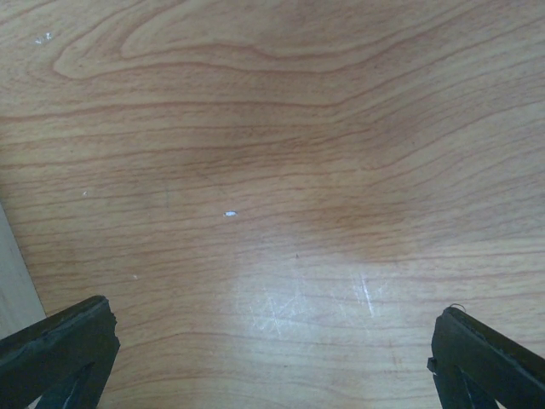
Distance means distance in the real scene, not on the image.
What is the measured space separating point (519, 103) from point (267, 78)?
8.3 centimetres

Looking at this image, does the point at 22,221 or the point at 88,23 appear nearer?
the point at 88,23

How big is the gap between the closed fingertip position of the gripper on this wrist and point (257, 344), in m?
0.050

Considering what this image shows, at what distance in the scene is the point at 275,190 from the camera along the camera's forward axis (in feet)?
0.399

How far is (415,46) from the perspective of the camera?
0.106 m

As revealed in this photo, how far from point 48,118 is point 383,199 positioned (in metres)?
0.126

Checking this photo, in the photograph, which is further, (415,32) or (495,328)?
(495,328)

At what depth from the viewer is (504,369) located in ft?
0.213

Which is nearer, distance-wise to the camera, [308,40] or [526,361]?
[526,361]

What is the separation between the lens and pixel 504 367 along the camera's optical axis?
0.065 metres

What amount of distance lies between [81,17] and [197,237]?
86 mm

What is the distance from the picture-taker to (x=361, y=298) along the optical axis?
12.9 cm

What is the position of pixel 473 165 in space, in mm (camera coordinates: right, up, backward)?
(69, 13, -113)

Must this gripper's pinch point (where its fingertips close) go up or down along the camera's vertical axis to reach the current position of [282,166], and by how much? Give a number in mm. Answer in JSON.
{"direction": "up", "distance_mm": 47}

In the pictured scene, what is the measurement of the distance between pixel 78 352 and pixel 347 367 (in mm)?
102

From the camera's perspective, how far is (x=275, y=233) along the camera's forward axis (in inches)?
4.94

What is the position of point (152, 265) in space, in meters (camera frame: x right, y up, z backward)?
(-0.048, -0.025, -0.133)

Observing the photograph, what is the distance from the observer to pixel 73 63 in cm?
11.7

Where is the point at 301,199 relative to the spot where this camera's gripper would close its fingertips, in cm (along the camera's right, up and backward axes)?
(0.9, 3.5, -2.6)

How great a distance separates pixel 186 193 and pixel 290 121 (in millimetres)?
47

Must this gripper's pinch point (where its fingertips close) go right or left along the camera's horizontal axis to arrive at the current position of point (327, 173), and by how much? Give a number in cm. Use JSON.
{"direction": "right", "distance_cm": 1.8}

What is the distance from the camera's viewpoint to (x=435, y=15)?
0.103 m

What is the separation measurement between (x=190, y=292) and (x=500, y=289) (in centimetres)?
11.9

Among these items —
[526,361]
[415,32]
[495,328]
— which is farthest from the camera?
[495,328]

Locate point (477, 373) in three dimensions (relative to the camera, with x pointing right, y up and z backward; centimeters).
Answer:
(4.6, -3.8, -7.4)

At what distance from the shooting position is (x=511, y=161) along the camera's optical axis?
0.368 ft

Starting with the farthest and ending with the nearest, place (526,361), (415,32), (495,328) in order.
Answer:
(495,328) > (415,32) > (526,361)
